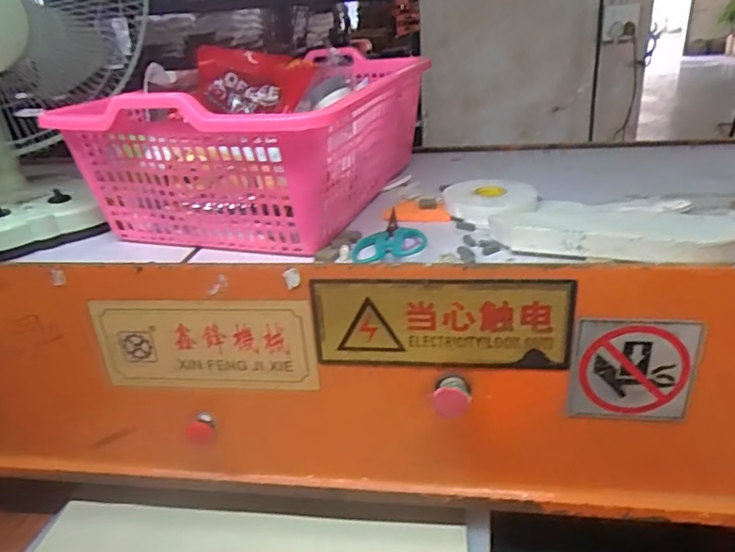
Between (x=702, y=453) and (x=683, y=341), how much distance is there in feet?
0.479

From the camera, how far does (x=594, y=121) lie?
5.400 feet

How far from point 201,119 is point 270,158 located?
0.267 ft

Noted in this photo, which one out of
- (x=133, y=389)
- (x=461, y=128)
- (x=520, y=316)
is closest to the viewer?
(x=520, y=316)

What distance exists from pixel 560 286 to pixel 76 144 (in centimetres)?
59.4

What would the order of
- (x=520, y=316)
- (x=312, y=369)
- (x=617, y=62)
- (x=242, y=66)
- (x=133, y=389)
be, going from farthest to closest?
(x=617, y=62), (x=242, y=66), (x=133, y=389), (x=312, y=369), (x=520, y=316)

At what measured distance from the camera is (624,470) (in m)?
0.665

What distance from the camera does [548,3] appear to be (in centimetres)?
151.7

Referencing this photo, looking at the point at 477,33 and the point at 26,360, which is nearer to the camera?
the point at 26,360

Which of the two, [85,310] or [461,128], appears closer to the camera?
[85,310]

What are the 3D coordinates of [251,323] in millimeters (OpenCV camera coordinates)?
(-135, 55, 662)

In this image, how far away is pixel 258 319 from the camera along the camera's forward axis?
0.659 metres

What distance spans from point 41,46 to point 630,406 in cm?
90.6

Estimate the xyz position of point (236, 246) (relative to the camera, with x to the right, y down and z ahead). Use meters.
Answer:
(-0.160, -0.036, 0.696)

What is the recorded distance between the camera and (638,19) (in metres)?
1.474

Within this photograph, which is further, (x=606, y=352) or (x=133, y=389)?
(x=133, y=389)

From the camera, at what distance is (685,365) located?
0.604m

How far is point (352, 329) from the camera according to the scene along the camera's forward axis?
0.646 m

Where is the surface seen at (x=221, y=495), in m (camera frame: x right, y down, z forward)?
(-0.201, 0.303, 0.785)

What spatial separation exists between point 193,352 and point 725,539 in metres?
0.726

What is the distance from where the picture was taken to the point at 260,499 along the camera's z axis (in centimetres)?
77.8

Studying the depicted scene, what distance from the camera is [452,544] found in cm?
70.8

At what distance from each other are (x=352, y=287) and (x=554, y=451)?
309 mm
